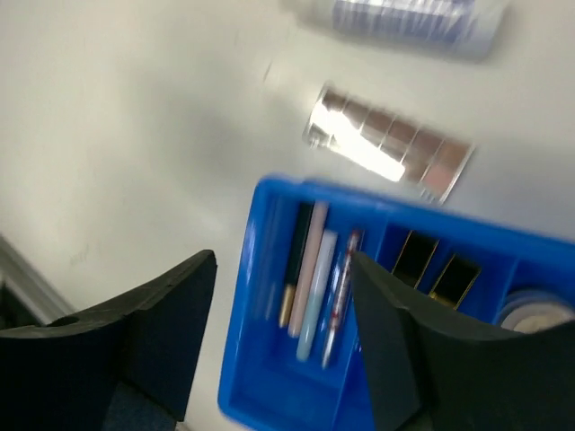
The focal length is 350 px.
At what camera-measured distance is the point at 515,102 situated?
257mm

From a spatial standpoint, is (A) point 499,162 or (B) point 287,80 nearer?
(A) point 499,162

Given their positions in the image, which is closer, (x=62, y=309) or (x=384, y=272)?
(x=384, y=272)

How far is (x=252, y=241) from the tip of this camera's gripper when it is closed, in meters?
0.105

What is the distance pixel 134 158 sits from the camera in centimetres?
38.6

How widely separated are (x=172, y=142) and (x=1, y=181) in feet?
0.953

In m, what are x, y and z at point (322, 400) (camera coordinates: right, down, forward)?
(0.024, 0.163, 0.303)

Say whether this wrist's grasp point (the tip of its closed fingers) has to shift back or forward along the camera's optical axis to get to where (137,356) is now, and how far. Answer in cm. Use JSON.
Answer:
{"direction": "back", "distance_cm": 7.0}

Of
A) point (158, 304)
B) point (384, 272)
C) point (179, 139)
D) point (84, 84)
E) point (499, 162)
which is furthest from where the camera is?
point (84, 84)

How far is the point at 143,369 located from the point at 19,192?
1.659 feet

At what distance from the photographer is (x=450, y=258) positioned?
26.6 cm

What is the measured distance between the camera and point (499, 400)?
0.154ft

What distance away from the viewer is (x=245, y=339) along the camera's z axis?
0.908 feet

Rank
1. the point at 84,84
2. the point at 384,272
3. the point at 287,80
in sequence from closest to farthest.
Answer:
the point at 384,272 < the point at 287,80 < the point at 84,84

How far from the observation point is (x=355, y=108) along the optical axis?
0.967ft

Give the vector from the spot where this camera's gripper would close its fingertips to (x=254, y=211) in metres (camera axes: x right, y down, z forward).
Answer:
(-0.023, -0.020, 0.100)

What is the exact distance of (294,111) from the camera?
31.6 cm

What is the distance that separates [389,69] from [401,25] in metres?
0.041

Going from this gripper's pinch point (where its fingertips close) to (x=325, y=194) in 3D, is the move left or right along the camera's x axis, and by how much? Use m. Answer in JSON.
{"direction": "right", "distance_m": 0.025}

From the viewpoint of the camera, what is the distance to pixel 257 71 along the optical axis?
0.324 meters

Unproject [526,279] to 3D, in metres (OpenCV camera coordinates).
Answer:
(0.171, 0.049, 0.258)

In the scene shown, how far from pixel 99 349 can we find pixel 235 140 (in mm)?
292

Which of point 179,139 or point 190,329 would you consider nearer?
point 190,329

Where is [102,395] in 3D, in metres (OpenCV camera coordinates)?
(-0.037, 0.035, 0.067)

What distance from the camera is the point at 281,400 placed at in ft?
0.973

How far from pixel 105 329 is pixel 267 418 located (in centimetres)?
25.1

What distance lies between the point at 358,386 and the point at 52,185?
42.5cm
